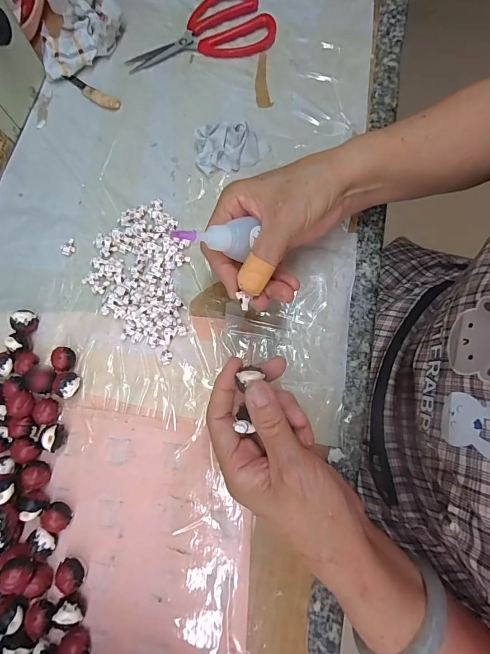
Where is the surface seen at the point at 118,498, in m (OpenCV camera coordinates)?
(-0.098, 0.131, 0.269)

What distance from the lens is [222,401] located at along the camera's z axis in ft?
0.772

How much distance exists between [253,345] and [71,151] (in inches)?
11.02

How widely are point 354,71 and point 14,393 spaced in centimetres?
45.5

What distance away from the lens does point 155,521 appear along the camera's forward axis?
264mm

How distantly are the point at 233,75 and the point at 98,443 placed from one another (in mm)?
389

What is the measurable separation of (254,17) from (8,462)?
1.649 ft

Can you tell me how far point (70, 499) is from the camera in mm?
269

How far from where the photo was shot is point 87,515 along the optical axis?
26.6cm

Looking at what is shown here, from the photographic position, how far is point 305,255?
1.035 ft

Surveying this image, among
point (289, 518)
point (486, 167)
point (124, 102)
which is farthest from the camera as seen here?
point (124, 102)

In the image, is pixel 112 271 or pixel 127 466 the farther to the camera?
pixel 112 271

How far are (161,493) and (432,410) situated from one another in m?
0.206

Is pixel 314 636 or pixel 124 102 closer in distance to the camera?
pixel 314 636

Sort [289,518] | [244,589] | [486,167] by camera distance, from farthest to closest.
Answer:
[486,167] → [244,589] → [289,518]

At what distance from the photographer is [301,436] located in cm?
23.6

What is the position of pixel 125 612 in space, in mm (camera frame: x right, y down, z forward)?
(-86, 202, 253)

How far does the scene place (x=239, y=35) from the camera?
368 mm

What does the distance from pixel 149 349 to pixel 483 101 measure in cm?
33.1

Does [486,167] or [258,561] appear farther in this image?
[486,167]

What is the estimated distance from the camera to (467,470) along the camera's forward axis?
8.17 inches

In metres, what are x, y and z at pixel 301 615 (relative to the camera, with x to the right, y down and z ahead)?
(0.039, 0.201, 0.253)

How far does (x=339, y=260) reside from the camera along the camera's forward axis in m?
0.312
